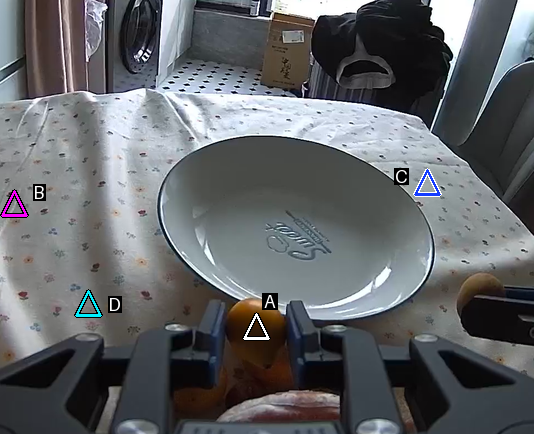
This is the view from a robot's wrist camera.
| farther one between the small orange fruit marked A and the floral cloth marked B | the floral cloth |
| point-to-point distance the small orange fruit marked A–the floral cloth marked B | 11.0 inches |
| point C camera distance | 17.3 inches |
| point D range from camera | 9.8 inches |
